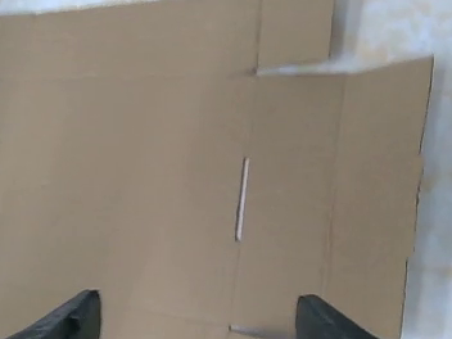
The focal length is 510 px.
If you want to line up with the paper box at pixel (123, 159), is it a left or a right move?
Left
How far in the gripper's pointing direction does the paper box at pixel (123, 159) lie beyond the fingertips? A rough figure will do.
0.22 m
